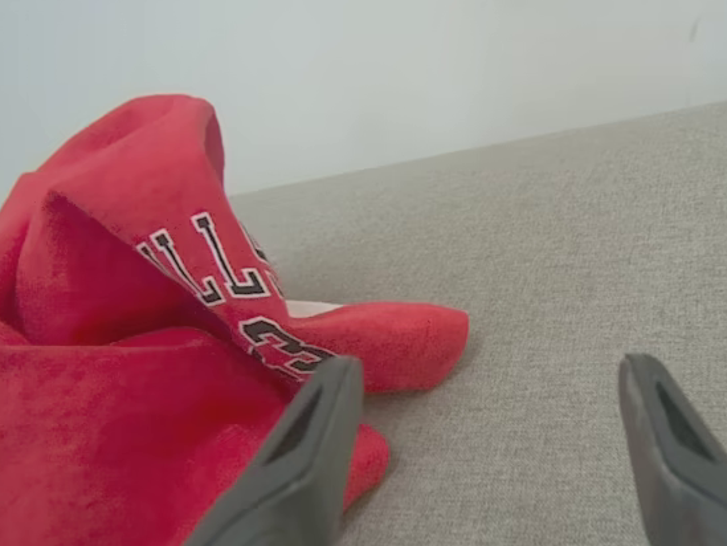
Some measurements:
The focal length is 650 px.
From the viewpoint of this photo, the spot at (465,541) is 17.1 centimeters away.
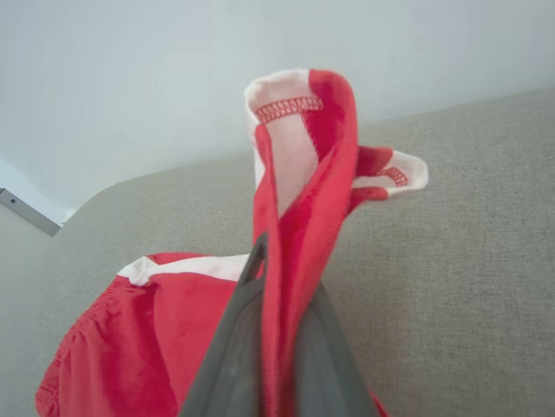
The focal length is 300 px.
From the viewpoint of this photo, the spot at (96,157) is 71.0 centimeters away.
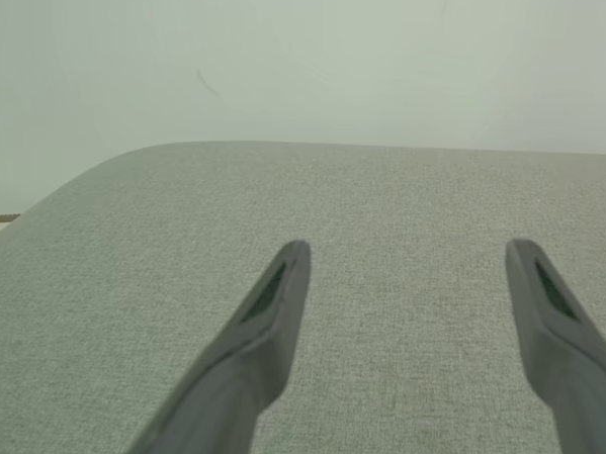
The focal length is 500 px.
From the viewpoint of this photo, the spot at (32,254) is 36.4 centimeters away.
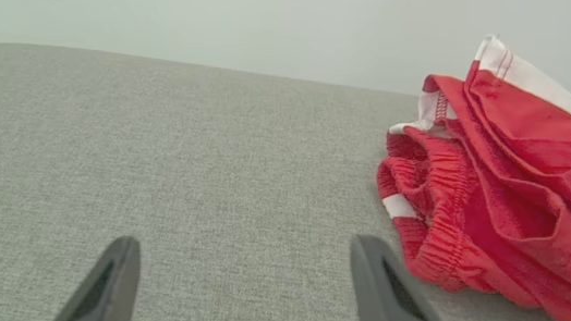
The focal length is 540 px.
From the viewpoint of this photo, the spot at (55,295) is 20.5 centimeters away.
